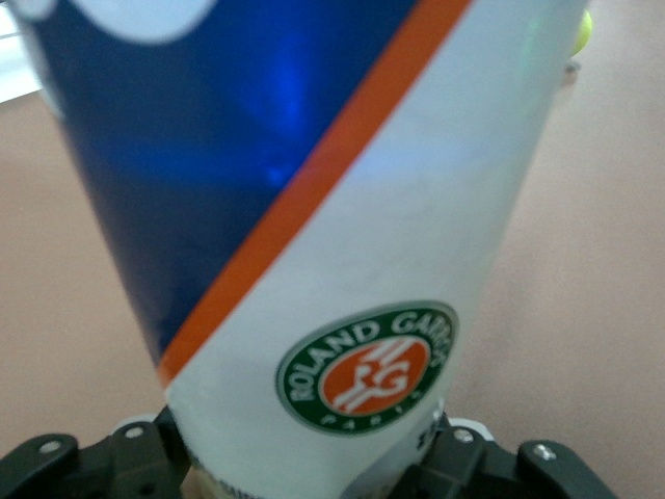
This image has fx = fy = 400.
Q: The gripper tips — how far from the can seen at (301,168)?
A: Around 12.9 cm, I'd say.
